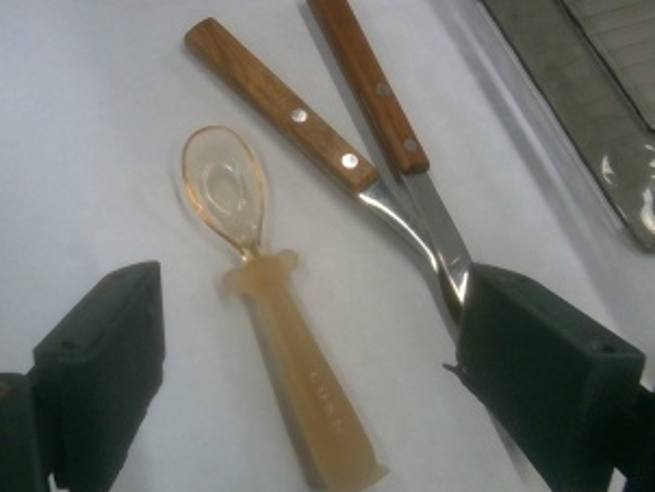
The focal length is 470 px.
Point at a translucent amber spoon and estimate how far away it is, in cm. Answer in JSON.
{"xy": [222, 174], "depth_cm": 18.3}
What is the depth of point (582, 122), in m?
0.190
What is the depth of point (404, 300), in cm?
17.3
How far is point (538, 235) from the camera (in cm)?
18.6
